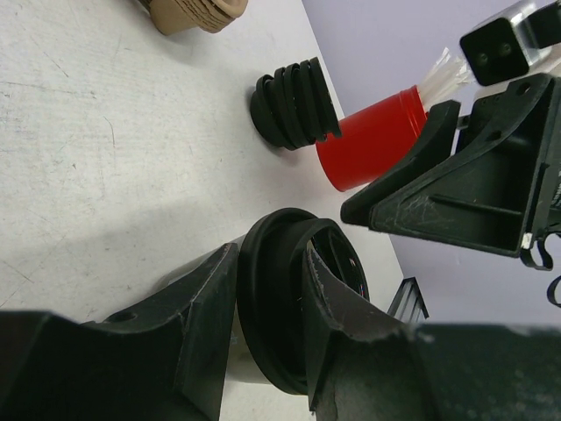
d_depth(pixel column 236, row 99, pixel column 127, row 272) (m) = 0.16
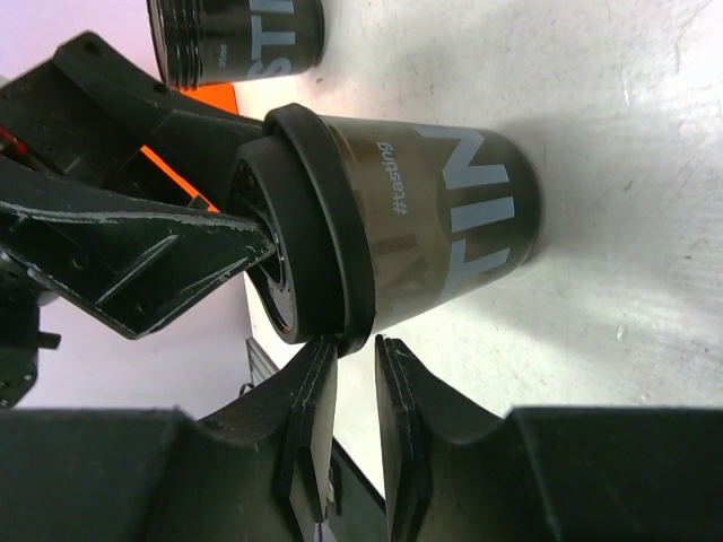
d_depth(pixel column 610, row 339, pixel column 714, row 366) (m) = 0.03
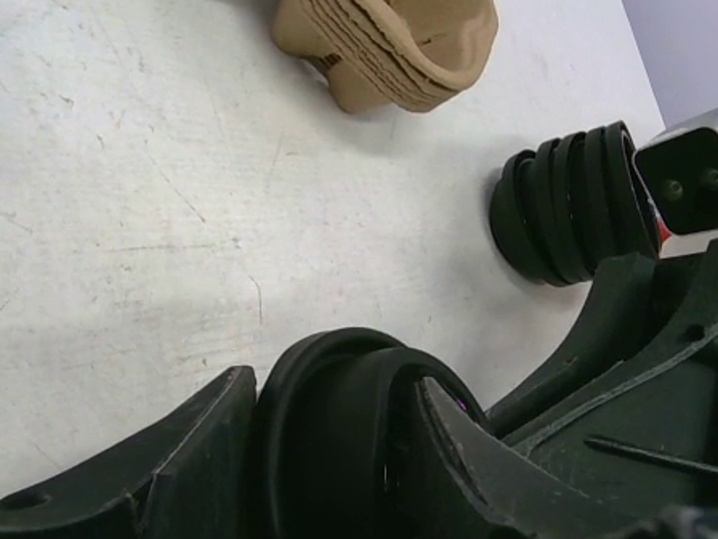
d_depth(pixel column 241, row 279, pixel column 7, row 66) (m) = 0.04
